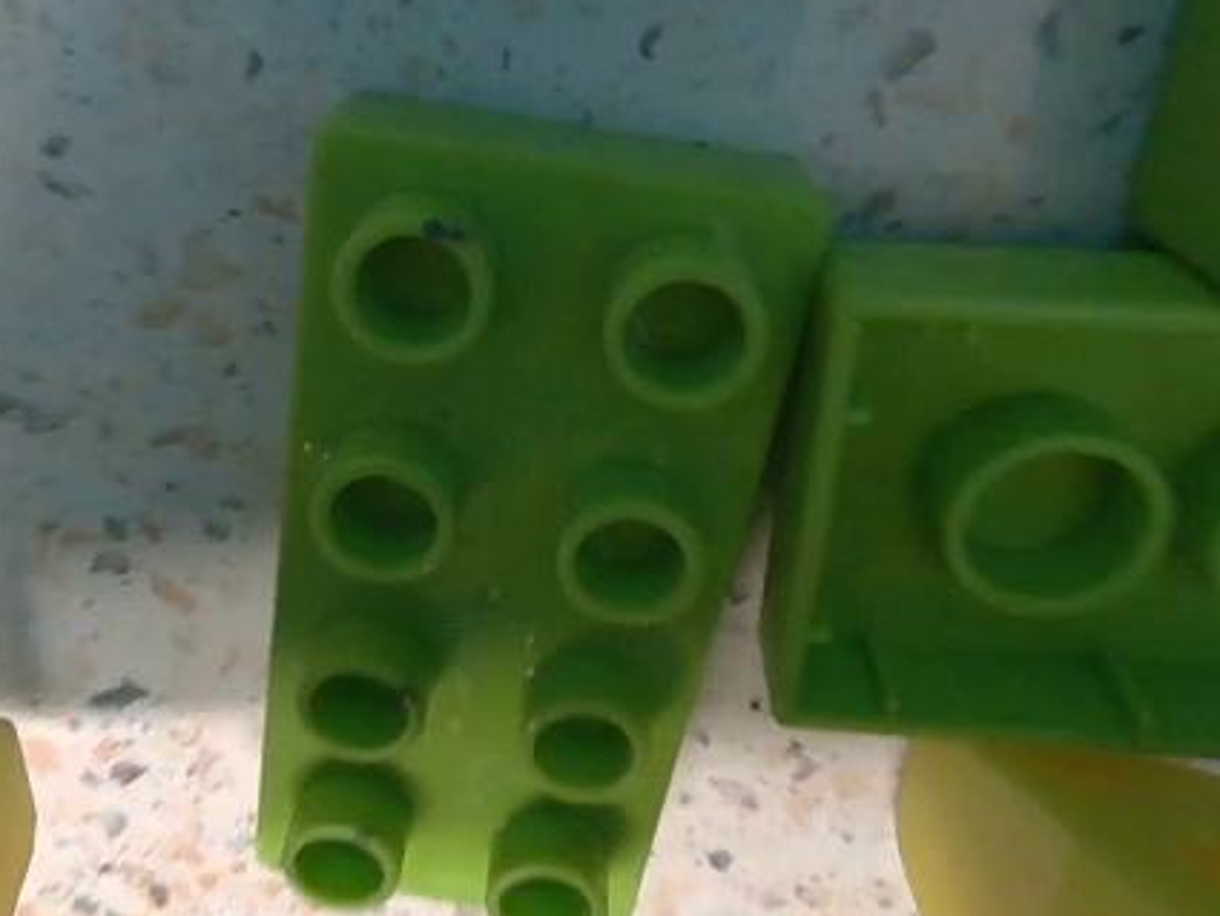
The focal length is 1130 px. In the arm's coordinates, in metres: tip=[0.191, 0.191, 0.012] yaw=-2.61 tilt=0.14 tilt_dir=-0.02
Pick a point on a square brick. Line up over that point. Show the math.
Square brick: at (1049, 518)
Going straight down, the gripper lands at: (463, 773)
Gap right in the picture ~ 0.038 m
Gap up in the picture ~ 0.030 m
Picture right, in the arm's axes = (cos(yaw), sin(yaw)) = (cos(-2.61), sin(-2.61)) = (-0.862, -0.507)
Picture up, in the arm's axes = (-sin(yaw), cos(yaw)) = (0.507, -0.862)
Move = gap right * picture right + gap up * picture up = 0.038 * (-0.862, -0.507) + 0.030 * (0.507, -0.862) = (-0.018, -0.045) m
Target = tip + move = (0.191, 0.191) + (-0.018, -0.045) = (0.173, 0.146) m
Distance to move = sqrt((-0.018)**2 + (-0.045)**2) = 0.048 m
Lined up already (within 0.02 m)? 0.048 >= 0.02, so no
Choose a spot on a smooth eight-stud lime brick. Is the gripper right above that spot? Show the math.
Smooth eight-stud lime brick: at (529, 547)
Going straight down, the gripper lands at: (463, 773)
Gap right in the picture ~ 0.005 m
Gap up in the picture ~ 0.026 m
Picture right, in the arm's axes = (cos(yaw), sin(yaw)) = (cos(-2.61), sin(-2.61)) = (-0.862, -0.507)
Picture up, in the arm's axes = (-sin(yaw), cos(yaw)) = (0.507, -0.862)
Move = gap right * picture right + gap up * picture up = 0.005 * (-0.862, -0.507) + 0.026 * (0.507, -0.862) = (0.009, -0.025) m
Target = tip + move = (0.191, 0.191) + (0.009, -0.025) = (0.200, 0.166) m
Distance to move = sqrt(0.009**2 + (-0.025)**2) = 0.027 m
Lined up (within 0.02 m)? 0.027 >= 0.02, so no
